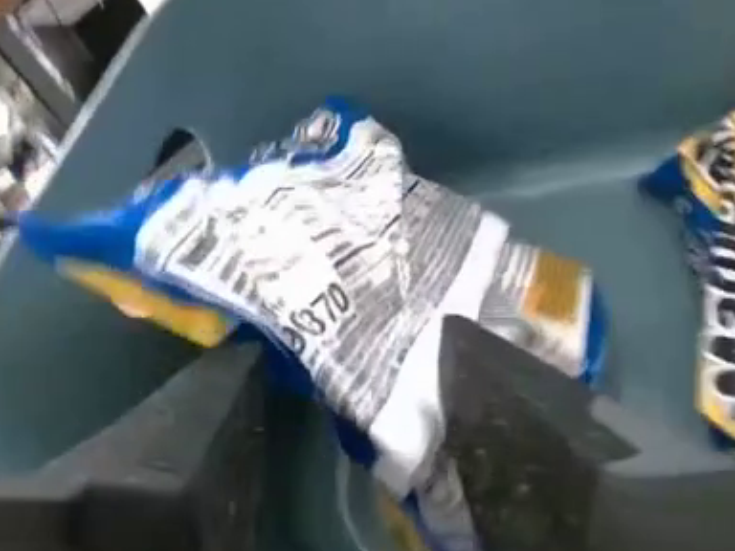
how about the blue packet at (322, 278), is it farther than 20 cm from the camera nope
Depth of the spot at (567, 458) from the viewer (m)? It's roughly 0.069 m from the lens.
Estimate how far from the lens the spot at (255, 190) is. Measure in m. The spot at (255, 190) sits about 0.112 m away.
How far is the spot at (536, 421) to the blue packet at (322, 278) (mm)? roughly 45 mm
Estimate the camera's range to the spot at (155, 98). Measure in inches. 7.2 in.
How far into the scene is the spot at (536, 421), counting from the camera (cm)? The depth is 7.5 cm.
